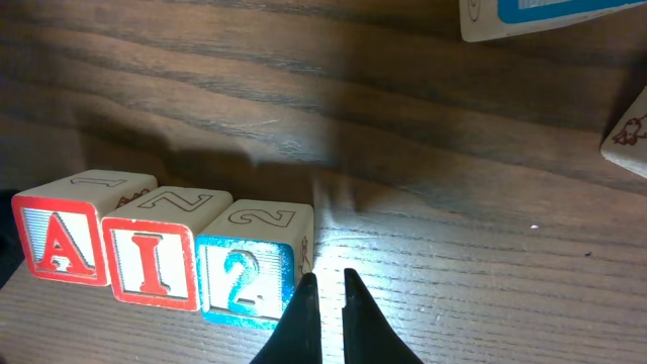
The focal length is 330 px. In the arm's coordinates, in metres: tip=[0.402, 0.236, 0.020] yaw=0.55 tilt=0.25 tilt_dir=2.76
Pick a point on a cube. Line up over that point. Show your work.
Cube: at (152, 228)
Where the gripper would land: (331, 257)
Offset right in the image ≈ -0.049 m
Offset up in the image ≈ 0.020 m
Image right, in the arm's axes = (cos(yaw), sin(yaw)) = (cos(0.55), sin(0.55)) = (0.853, 0.523)
Image up, in the arm's axes = (-sin(yaw), cos(yaw)) = (-0.523, 0.853)
Move = offset right × image right + offset up × image up = -0.049 × (0.853, 0.523) + 0.020 × (-0.523, 0.853) = (-0.052, -0.009) m
New position = tip + move = (0.402, 0.236) + (-0.052, -0.009) = (0.350, 0.227) m
Length of the move = √((-0.052)² + (-0.009)²) = 0.053 m
Lined up before the move (within 0.02 m)? 0.053 ≥ 0.02, so no
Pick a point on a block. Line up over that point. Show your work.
Block: at (255, 246)
Where the gripper would land: (331, 257)
Offset right in the image ≈ -0.018 m
Offset up in the image ≈ 0.017 m
Image right, in the arm's axes = (cos(yaw), sin(yaw)) = (cos(0.55), sin(0.55)) = (0.853, 0.523)
Image up, in the arm's axes = (-sin(yaw), cos(yaw)) = (-0.523, 0.853)
Move = offset right × image right + offset up × image up = -0.018 × (0.853, 0.523) + 0.017 × (-0.523, 0.853) = (-0.024, 0.005) m
New position = tip + move = (0.402, 0.236) + (-0.024, 0.005) = (0.378, 0.241) m
Length of the move = √((-0.024)² + 0.005²) = 0.025 m
Lined up before the move (within 0.02 m)? 0.025 ≥ 0.02, so no
